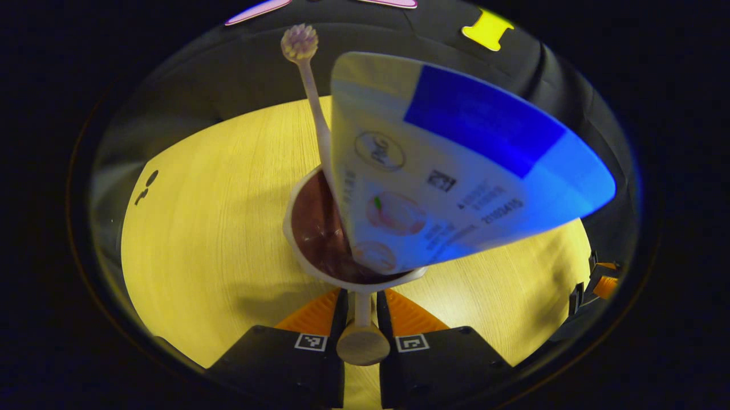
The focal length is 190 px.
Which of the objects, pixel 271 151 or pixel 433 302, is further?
pixel 271 151

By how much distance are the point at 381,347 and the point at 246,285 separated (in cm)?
15.8

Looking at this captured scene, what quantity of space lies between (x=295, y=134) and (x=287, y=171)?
0.091 m

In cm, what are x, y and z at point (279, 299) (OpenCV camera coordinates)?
(-8.3, 10.0, 14.5)

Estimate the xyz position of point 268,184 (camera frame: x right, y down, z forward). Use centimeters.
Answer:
(-12.3, -3.8, 20.8)

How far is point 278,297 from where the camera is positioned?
146mm

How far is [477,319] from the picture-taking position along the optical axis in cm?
14.1

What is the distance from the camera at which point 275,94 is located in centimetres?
27.4

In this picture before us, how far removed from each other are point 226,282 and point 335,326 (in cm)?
15.0

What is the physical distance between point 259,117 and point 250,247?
0.309 meters

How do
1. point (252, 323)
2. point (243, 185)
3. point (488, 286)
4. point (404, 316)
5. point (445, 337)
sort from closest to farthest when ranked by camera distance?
point (445, 337)
point (404, 316)
point (252, 323)
point (488, 286)
point (243, 185)

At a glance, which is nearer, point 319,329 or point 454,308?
point 319,329

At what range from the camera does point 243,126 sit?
271 millimetres

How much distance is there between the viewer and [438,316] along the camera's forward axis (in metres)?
0.146

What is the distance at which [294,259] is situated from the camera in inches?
6.60

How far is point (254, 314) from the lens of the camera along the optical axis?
0.433ft

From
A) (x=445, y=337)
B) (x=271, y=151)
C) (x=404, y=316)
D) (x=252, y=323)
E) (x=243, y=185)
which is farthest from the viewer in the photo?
(x=271, y=151)

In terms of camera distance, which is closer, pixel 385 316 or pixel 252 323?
pixel 385 316

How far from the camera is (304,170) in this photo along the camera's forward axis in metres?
0.223

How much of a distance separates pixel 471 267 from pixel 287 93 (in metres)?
0.471

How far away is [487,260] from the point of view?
178mm

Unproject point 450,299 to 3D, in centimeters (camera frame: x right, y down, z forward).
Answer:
(9.1, 10.7, 15.5)

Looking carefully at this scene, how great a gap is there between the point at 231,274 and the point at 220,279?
0.75 inches
